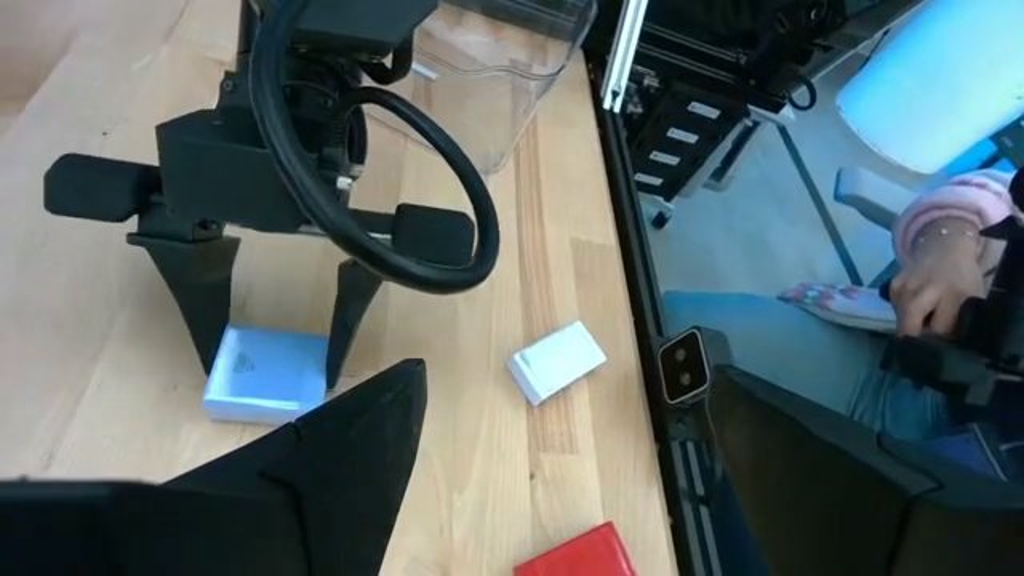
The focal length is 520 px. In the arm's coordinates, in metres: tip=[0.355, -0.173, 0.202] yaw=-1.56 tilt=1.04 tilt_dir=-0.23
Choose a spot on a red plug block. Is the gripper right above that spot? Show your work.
Red plug block: pixel (578, 552)
Where the gripper would land: (387, 556)
Gap right in the image ≈ 0.099 m
Gap up in the image ≈ 0.006 m
Image right, in the arm's axes = (cos(yaw), sin(yaw)) = (cos(-1.56), sin(-1.56)) = (0.011, -1.000)
Image up, in the arm's axes = (-sin(yaw), cos(yaw)) = (1.000, 0.011)
Move = gap right · image right + gap up · image up = 0.099 · (0.011, -1.000) + 0.006 · (1.000, 0.011) = (0.007, -0.099) m
New position = tip + move = (0.355, -0.173) + (0.007, -0.099) = (0.362, -0.272) m
Distance to move = √(0.007² + (-0.099)²) = 0.099 m
Lined up (within 0.02 m)? 0.099 ≥ 0.02, so no
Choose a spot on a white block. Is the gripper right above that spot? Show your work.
White block: pixel (549, 365)
Where the gripper would land: (387, 556)
Gap right in the image ≈ 0.083 m
Gap up in the image ≈ 0.115 m
Image right, in the arm's axes = (cos(yaw), sin(yaw)) = (cos(-1.56), sin(-1.56)) = (0.011, -1.000)
Image up, in the arm's axes = (-sin(yaw), cos(yaw)) = (1.000, 0.011)
Move = gap right · image right + gap up · image up = 0.083 · (0.011, -1.000) + 0.115 · (1.000, 0.011) = (0.116, -0.082) m
New position = tip + move = (0.355, -0.173) + (0.116, -0.082) = (0.471, -0.255) m
Distance to move = √(0.116² + (-0.082)²) = 0.142 m
Lined up (within 0.02 m)? 0.142 ≥ 0.02, so no
